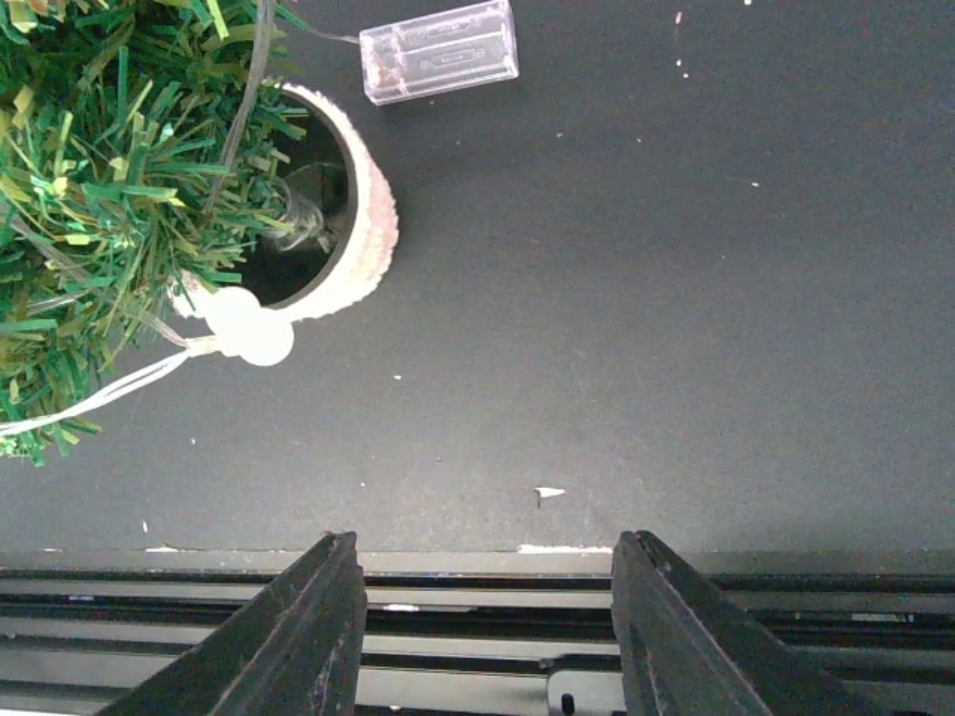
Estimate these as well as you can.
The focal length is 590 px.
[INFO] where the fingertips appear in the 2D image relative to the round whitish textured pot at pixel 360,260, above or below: below
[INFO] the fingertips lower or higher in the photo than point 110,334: lower
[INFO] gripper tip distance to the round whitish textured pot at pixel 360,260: 18.1 centimeters
